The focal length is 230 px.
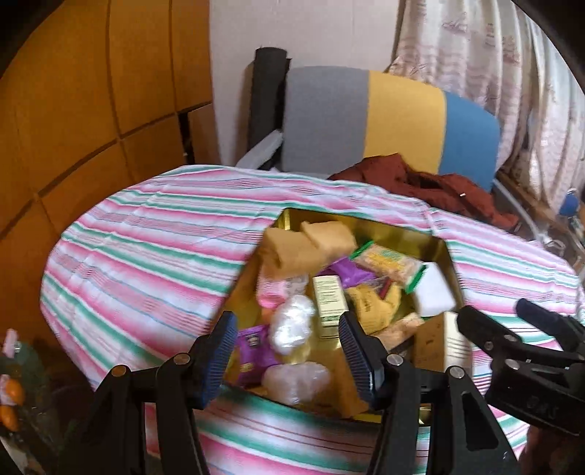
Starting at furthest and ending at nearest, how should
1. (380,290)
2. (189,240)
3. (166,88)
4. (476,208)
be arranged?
(166,88), (476,208), (189,240), (380,290)

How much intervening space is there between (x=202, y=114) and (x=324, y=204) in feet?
3.426

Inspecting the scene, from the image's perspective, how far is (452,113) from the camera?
0.662 metres

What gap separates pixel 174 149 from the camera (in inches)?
35.29

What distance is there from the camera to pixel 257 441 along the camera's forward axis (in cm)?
16.2

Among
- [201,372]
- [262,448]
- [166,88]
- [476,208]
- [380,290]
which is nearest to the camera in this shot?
[201,372]

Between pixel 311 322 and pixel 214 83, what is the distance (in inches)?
56.37

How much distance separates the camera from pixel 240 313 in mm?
263

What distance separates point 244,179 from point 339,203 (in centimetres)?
24.4

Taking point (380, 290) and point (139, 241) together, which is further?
point (139, 241)

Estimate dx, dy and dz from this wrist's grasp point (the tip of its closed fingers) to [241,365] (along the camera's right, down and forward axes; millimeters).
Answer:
(-44, 70, 65)

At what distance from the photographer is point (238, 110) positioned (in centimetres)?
113.4

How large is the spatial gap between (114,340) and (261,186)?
0.428m

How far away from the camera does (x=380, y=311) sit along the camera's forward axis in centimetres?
21.8

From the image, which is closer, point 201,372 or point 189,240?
point 201,372

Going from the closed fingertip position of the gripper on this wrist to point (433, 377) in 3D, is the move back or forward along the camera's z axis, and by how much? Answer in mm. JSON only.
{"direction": "back", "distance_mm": 67}

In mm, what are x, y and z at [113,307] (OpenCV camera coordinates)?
(-271, 80, 267)

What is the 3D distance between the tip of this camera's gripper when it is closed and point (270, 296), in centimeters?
12.7

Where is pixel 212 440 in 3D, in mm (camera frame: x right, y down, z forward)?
(-75, 184, 158)

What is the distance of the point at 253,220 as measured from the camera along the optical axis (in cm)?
41.5

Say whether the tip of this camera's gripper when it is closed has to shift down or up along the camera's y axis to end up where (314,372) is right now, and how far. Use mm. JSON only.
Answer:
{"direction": "down", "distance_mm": 66}

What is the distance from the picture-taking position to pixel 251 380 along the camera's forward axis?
0.631 ft

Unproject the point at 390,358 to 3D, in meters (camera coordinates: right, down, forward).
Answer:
(0.039, 0.039, 0.073)

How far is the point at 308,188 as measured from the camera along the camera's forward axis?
48.9 cm

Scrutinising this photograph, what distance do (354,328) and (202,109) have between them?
4.393 feet

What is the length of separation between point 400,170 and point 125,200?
2.677ft

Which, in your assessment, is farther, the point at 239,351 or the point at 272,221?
the point at 272,221
